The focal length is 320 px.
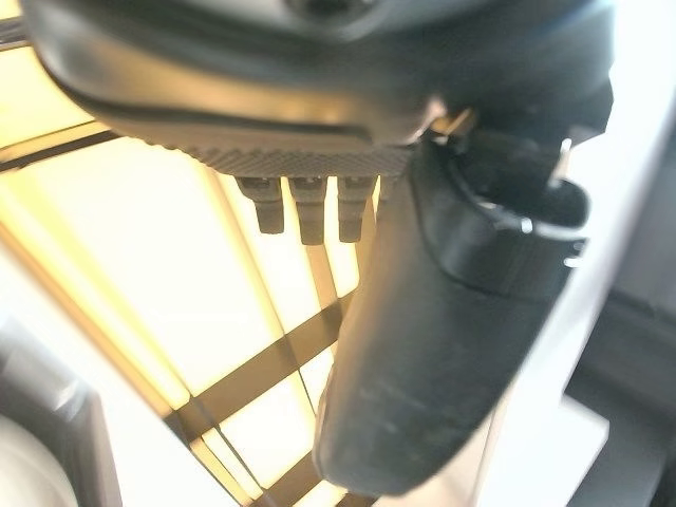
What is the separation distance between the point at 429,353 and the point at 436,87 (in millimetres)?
44

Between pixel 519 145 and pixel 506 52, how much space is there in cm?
1.3

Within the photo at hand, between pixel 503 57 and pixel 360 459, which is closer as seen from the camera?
pixel 503 57

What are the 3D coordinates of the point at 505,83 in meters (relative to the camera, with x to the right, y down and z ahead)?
(0.022, -0.026, 0.046)

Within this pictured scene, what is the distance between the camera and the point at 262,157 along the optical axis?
0.070m

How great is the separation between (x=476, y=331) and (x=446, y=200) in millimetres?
23

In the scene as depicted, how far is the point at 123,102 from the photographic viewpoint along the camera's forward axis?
5.0cm

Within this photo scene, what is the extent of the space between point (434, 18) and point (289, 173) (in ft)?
0.168

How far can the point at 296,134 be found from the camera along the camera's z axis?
0.179 ft

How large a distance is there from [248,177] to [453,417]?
0.273 feet

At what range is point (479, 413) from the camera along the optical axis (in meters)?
0.064

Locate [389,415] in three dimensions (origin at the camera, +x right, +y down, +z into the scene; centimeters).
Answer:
(0.8, 3.3, 7.0)

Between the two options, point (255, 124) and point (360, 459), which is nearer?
point (255, 124)

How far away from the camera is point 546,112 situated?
0.161 ft

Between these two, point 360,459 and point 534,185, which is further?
point 360,459

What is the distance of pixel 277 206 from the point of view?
0.407 feet

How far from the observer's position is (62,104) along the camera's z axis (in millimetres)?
365

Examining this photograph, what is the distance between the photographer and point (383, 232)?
0.200 feet

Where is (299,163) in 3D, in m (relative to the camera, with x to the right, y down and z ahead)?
(-0.012, -0.024, 0.075)

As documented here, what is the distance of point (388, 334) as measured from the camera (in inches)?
2.45
